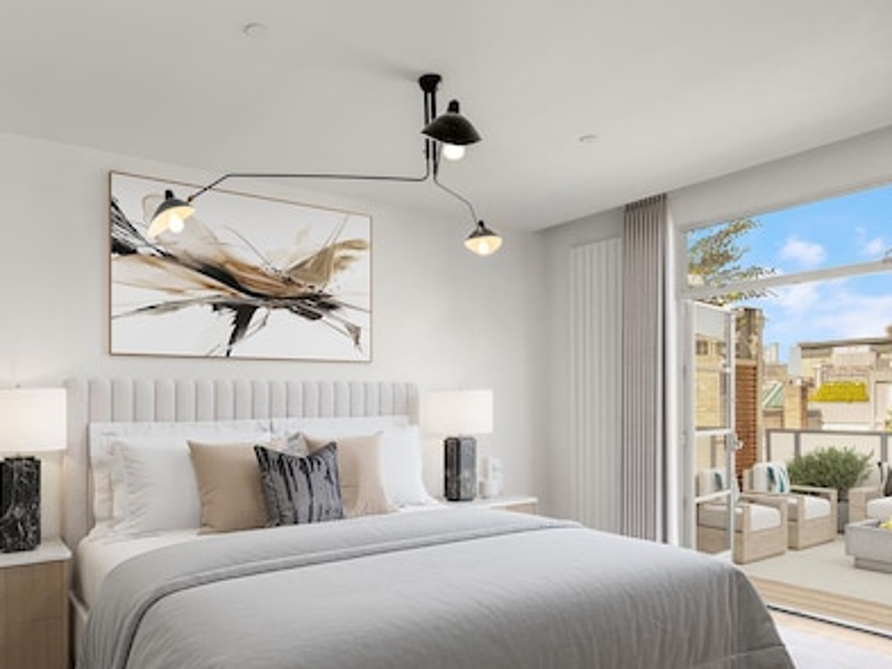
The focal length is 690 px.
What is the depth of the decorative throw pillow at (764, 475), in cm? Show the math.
Endpoints: (742, 476), (790, 480)
True size ≈ 40.6 cm
Size in pixels = √((790 - 742)² + (480 - 476)²) = 48 px
Distance = focal length · true size / size in pixels = 690 · 40.6 / 48 = 583.6 cm
